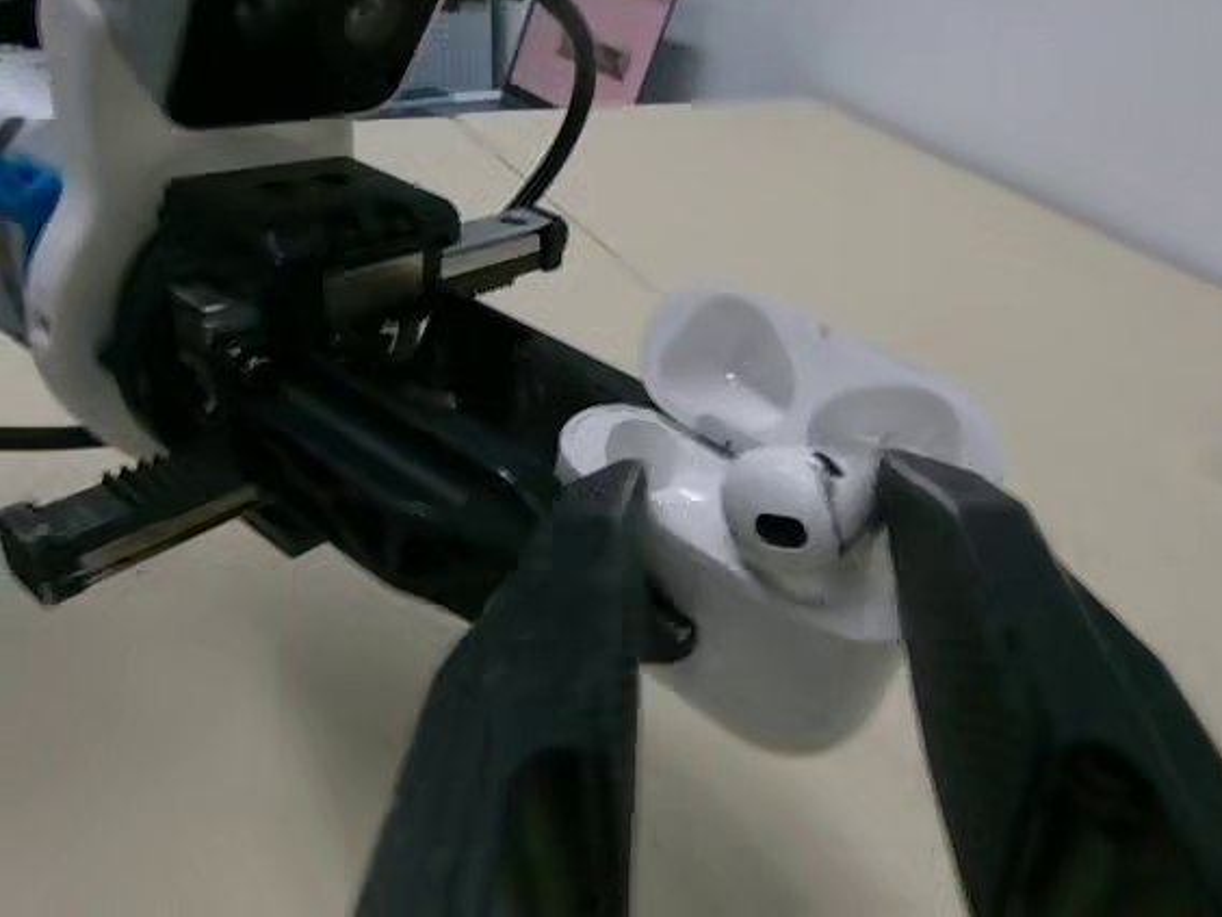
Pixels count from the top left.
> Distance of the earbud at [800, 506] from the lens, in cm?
9
